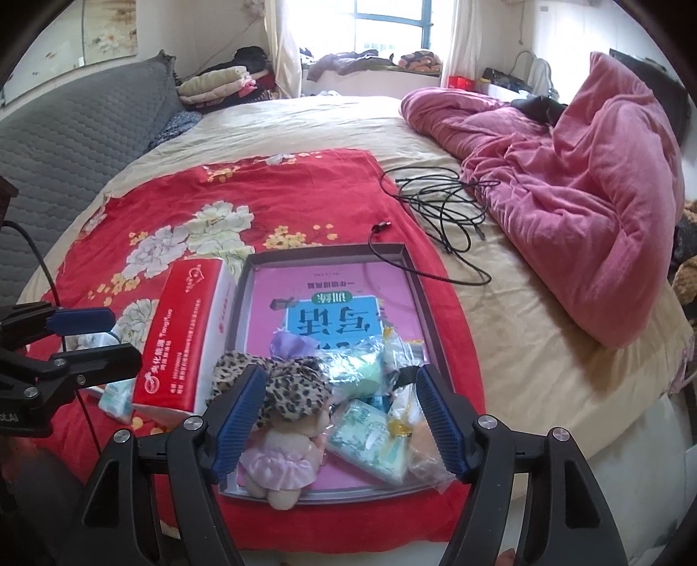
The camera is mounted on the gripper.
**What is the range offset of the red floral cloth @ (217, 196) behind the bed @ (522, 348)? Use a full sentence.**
Behind the bed @ (522, 348), at a greater camera distance, sits the red floral cloth @ (217, 196), by 235 mm.

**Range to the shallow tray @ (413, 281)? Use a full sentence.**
The distance between the lens and the shallow tray @ (413, 281) is 344 mm.

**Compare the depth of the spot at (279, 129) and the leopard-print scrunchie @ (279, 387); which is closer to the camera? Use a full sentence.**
Between the spot at (279, 129) and the leopard-print scrunchie @ (279, 387), the lens is nearest to the leopard-print scrunchie @ (279, 387).

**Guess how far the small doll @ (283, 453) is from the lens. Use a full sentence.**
The small doll @ (283, 453) is at a depth of 182 mm.

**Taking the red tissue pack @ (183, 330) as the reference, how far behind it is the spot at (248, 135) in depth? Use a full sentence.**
Behind the red tissue pack @ (183, 330), at a greater camera distance, sits the spot at (248, 135), by 640 mm.

